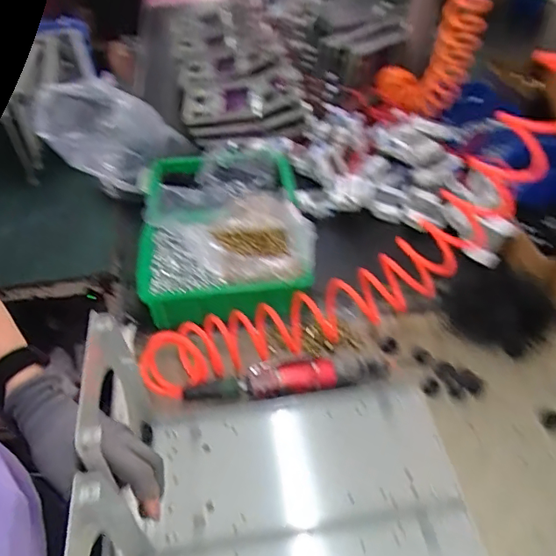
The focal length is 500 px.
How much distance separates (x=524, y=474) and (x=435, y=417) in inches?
4.52

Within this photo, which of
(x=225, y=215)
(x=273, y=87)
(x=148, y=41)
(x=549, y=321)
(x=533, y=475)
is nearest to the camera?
(x=533, y=475)

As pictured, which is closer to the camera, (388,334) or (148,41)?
(388,334)

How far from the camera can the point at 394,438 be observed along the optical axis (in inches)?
23.96

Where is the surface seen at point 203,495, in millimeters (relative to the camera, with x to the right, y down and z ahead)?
(-83, 242, 555)

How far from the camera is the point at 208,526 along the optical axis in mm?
534

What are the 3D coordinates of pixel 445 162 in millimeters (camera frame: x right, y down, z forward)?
(298, -205, 886)

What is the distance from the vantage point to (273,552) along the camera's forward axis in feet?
1.696

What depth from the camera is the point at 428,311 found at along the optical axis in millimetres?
760

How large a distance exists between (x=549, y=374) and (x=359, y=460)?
0.286 metres

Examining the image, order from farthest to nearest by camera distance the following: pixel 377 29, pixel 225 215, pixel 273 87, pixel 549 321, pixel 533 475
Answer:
pixel 377 29, pixel 273 87, pixel 225 215, pixel 549 321, pixel 533 475

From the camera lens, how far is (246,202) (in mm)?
814

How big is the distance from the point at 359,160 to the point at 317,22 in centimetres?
42.4

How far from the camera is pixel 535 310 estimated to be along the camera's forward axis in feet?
2.278

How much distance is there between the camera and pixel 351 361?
0.671m

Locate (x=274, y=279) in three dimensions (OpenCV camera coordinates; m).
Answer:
(-0.004, 0.002, 0.688)

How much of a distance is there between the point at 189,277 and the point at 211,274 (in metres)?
0.032

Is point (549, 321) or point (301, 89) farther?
point (301, 89)

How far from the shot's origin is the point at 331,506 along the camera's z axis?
554mm

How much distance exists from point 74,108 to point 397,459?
0.823 m

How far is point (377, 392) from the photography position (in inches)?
25.67

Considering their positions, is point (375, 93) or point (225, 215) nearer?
point (225, 215)

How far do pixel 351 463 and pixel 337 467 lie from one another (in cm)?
1.8
